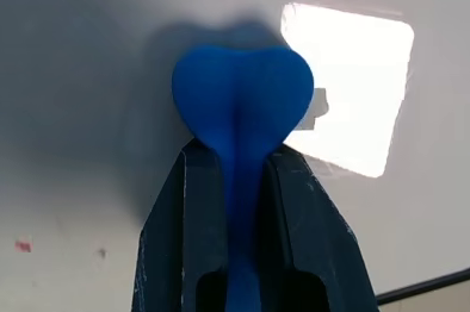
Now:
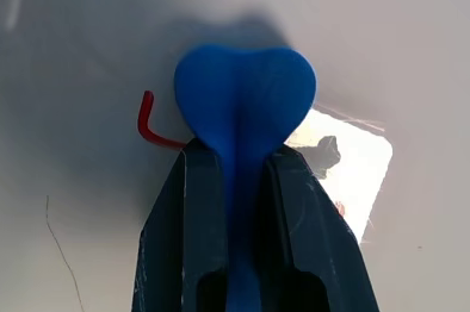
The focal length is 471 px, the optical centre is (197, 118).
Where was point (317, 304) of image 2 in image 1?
on the gripper
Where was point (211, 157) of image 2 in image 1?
on the gripper
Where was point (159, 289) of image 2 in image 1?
on the gripper
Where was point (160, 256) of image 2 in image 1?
on the gripper
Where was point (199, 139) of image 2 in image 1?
on the gripper
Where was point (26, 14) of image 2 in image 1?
out of view
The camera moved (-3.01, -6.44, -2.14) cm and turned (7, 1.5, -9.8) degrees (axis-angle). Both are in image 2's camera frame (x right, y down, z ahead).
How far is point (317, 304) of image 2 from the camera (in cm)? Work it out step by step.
Same point in image 1: it moves with the camera, so can't triangulate
Depth by eye ≈ 8.0 cm
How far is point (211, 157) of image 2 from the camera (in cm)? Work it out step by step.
Same point in image 1: it moves with the camera, so can't triangulate
Depth by eye ≈ 10.9 cm
